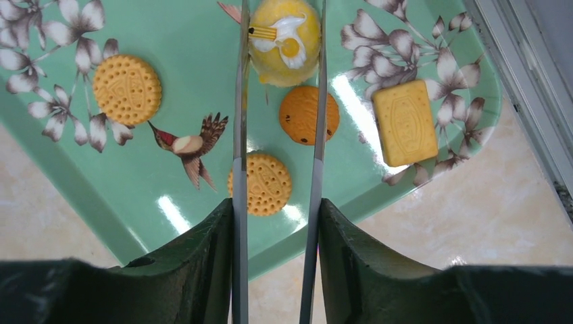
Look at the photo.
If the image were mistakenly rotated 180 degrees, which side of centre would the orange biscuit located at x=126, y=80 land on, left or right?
right
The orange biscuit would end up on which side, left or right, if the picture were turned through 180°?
right
